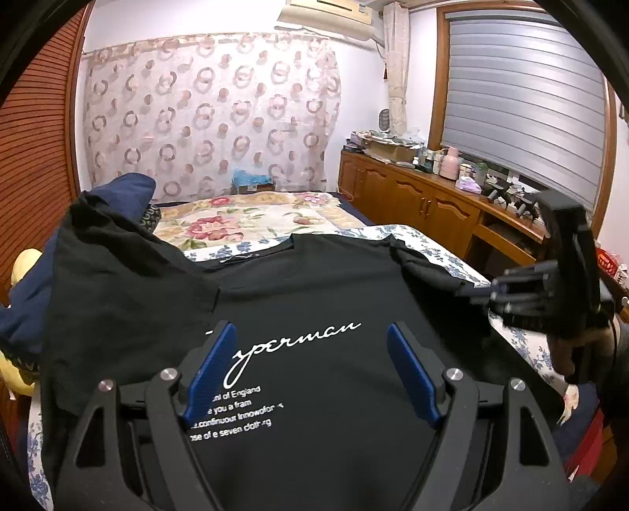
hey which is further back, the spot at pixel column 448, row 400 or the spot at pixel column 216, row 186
That's the spot at pixel column 216, row 186.

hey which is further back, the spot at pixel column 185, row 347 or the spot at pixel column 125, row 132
That's the spot at pixel column 125, row 132.

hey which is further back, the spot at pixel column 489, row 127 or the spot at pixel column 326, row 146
That's the spot at pixel column 326, row 146.

